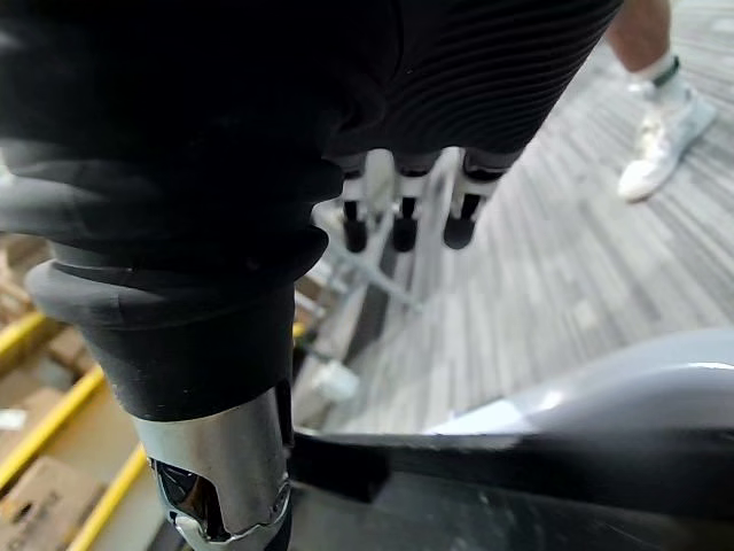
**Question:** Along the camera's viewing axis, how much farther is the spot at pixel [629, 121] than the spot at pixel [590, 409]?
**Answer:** About 837 millimeters.

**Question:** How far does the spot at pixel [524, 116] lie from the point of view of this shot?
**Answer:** About 70 millimeters.

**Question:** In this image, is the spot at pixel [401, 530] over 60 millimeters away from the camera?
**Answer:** Yes.

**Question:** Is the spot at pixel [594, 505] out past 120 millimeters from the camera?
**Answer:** No.

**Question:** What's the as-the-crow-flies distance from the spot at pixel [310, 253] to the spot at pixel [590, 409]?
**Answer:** About 82 millimeters.

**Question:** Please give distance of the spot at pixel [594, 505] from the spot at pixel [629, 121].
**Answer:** About 1183 millimeters.

